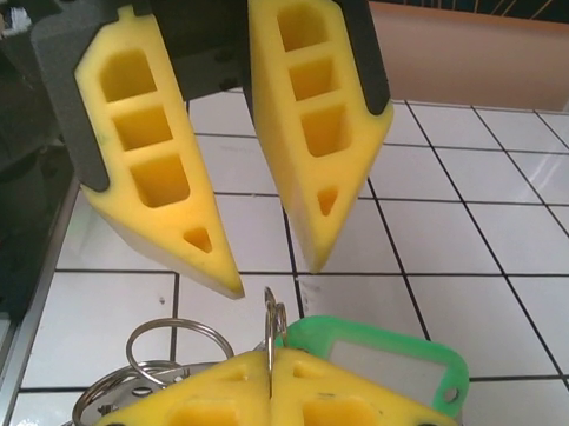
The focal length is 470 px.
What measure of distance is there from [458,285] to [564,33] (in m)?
0.482

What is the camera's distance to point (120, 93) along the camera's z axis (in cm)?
10.4

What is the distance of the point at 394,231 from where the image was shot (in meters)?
0.462

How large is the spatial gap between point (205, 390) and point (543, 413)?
359 millimetres

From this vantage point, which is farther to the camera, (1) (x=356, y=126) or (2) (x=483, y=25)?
(2) (x=483, y=25)

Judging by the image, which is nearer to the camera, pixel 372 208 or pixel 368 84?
pixel 368 84

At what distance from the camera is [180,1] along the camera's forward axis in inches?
4.78

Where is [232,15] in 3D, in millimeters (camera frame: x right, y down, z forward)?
(-15, -57, 132)

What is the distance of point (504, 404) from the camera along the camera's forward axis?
0.347 m

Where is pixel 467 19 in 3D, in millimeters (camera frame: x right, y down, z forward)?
(252, -268, 647)

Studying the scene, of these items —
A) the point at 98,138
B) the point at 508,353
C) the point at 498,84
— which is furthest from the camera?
the point at 498,84

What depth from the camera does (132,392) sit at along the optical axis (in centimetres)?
30.4

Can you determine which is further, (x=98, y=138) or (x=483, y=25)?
(x=483, y=25)

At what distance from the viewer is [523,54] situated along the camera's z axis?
695 mm

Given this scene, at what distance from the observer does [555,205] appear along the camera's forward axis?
1.753 ft

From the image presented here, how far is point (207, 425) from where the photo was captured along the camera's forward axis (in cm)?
7.2

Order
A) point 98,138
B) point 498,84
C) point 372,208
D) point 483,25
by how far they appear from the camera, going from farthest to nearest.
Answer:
point 498,84, point 483,25, point 372,208, point 98,138

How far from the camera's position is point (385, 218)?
1.557 feet

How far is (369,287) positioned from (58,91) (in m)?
0.346

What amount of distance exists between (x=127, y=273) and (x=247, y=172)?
173 mm

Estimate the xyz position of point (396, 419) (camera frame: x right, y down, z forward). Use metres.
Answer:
(0.015, 0.029, 0.066)

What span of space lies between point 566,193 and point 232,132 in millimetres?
395

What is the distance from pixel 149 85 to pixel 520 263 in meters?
0.442
